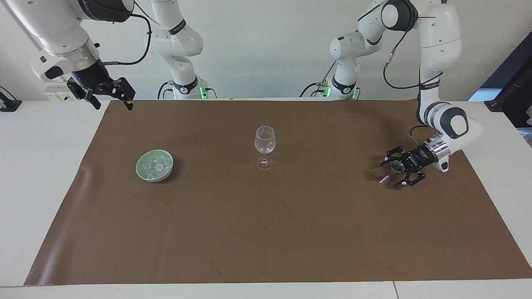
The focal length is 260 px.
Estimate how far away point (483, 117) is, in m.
1.22
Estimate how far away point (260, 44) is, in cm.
168.3
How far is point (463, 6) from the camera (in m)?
1.53
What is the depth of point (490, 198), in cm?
97.2
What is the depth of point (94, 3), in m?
0.51
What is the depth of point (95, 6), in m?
0.51
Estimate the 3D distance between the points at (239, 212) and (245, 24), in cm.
118.7
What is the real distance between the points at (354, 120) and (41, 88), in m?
2.19
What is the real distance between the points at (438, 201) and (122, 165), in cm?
122.6
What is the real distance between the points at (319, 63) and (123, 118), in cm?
131.9
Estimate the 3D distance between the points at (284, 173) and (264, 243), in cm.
28.0
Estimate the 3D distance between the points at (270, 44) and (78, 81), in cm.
130.7
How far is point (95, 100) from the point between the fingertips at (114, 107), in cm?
4.9
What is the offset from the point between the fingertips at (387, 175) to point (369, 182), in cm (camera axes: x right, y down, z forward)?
-5.7, 3.0, 2.4
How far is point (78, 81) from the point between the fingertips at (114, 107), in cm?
13.9
